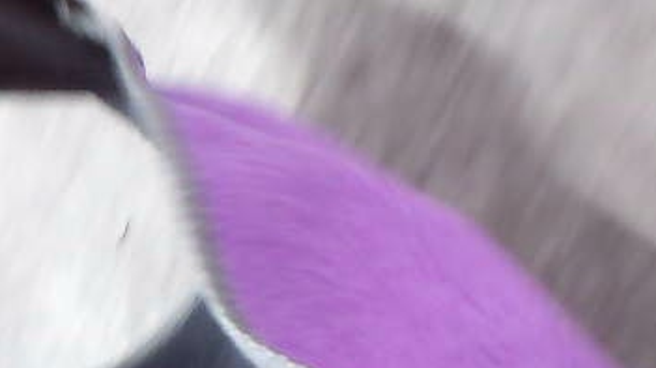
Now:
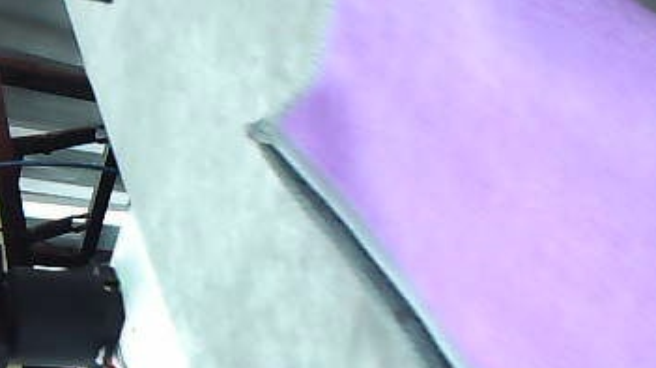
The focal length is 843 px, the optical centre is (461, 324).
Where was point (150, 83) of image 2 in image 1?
[14, 309]
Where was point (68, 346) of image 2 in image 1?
out of view
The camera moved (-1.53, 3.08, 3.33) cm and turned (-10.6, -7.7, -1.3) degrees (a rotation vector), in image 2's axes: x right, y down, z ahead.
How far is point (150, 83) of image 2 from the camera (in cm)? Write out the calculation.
Same point in image 1: (14, 309)
Lens distortion: small
Corrected for the turn = (14, 309) rotated by (10.6, 7.7, 1.3) degrees = (145, 147)
Parallax in y = 147 - 83 = 64 px
Pixels from centre = 147 - 324 = -177 px
Depth = (focal length · move down - pixels from centre · move ahead) / parallax = (843 · 3.08 - (-177) · 3.33) / 64 = (2596.44 - (-589.41)) / 64 = 3185.85 / 64 = 49.8 cm
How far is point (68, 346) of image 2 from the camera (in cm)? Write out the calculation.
Same point in image 1: out of view, so can't triangulate
Depth by eye ≈ 51.4 cm
